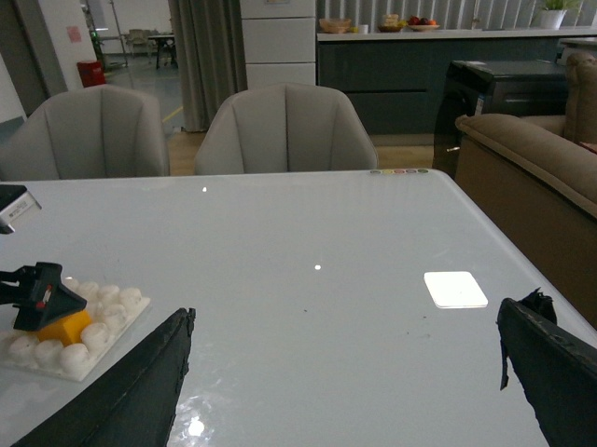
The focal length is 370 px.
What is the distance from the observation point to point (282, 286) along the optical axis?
0.528m

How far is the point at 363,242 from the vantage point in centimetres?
62.6

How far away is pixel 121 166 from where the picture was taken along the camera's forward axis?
40.56 inches

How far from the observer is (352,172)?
875mm

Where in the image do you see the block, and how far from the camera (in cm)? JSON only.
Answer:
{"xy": [64, 328], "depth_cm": 38.9}

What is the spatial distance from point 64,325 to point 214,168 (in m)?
0.602

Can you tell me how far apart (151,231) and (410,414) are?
51.7 cm

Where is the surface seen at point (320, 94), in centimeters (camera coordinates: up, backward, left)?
(35.7, -99.0, -5.7)

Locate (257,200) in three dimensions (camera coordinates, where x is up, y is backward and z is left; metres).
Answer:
(0.056, -0.768, 0.085)

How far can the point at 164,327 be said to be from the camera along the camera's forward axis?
88 millimetres

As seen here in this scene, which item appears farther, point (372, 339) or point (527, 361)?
point (372, 339)

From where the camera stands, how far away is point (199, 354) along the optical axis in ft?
1.378

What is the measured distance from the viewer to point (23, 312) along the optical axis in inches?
13.59

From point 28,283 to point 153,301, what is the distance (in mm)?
174

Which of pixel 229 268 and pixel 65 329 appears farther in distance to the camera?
pixel 229 268

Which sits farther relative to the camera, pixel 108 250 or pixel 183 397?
pixel 108 250

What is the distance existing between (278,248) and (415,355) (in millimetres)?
282

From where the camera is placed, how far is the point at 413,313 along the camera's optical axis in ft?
1.564
